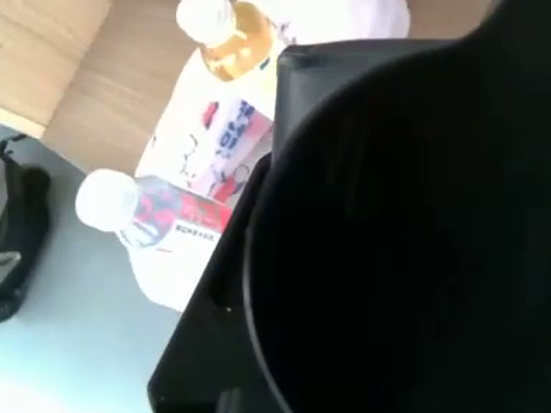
How far into the scene is the spot at pixel (x=475, y=11), counting from the camera?
(A) 36.8 centimetres
(B) 64.6 centimetres
Answer: (A) 36.8 centimetres
How far into the scene is the spot at pixel (x=102, y=205), counting from the camera?
(A) 31.8 centimetres
(B) 225.5 centimetres
(C) 61.1 centimetres
(D) 117.4 centimetres
Answer: (A) 31.8 centimetres
How far into the scene is the spot at pixel (x=154, y=346), counting from the camera?
(A) 230.7 centimetres
(B) 127.9 centimetres
Answer: (B) 127.9 centimetres
How far into the scene is the spot at pixel (x=262, y=130), counting from the camera?
(A) 50.6 centimetres
(B) 90.6 centimetres
Answer: (A) 50.6 centimetres
How far into the scene is the spot at pixel (x=228, y=54), counting from the camera?
(A) 40.1 centimetres
(B) 9.1 centimetres
(C) 4.4 centimetres
(D) 19.1 centimetres
Answer: (A) 40.1 centimetres
How far into the scene is the spot at pixel (x=245, y=159), counting from the camera?
(A) 90.1 centimetres
(B) 50.5 centimetres
Answer: (B) 50.5 centimetres
Estimate the camera's range to the spot at pixel (x=281, y=34).
(A) 74.9 centimetres
(B) 42.9 centimetres
(C) 24.5 centimetres
Answer: (B) 42.9 centimetres
